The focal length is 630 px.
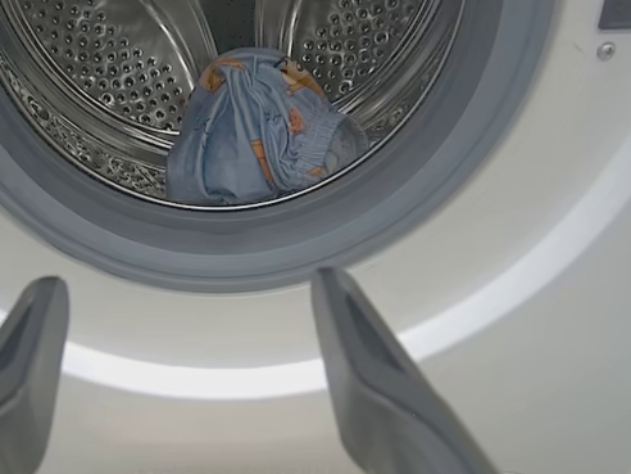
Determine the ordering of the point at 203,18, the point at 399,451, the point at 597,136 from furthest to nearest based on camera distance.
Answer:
the point at 203,18 > the point at 597,136 > the point at 399,451

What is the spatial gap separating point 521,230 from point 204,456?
25.9 centimetres

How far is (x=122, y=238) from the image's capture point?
36.9 centimetres

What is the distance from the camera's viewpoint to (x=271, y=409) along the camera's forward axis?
42.7cm

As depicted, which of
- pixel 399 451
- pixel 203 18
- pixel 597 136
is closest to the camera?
pixel 399 451

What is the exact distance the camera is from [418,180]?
37.0 centimetres

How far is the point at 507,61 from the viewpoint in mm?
337

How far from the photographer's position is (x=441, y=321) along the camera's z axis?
418mm

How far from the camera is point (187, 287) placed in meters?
0.390

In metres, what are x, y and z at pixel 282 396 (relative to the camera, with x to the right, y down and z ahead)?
(-0.022, 0.106, 0.421)

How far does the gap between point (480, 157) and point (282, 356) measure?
6.90 inches

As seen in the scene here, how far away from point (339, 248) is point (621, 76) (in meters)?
0.169

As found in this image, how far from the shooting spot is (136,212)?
395 mm

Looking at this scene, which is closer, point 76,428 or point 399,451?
point 399,451

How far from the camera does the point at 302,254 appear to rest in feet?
1.271

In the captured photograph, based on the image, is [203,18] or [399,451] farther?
[203,18]

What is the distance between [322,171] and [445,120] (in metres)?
0.110

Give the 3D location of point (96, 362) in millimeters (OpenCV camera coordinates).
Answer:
(-145, 86, 404)

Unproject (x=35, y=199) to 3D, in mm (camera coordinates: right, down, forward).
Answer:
(-163, -21, 345)

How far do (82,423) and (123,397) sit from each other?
4.1 centimetres

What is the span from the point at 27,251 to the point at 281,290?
16.2 cm

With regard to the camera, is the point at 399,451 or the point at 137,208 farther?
the point at 137,208

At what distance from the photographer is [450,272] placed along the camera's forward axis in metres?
0.407
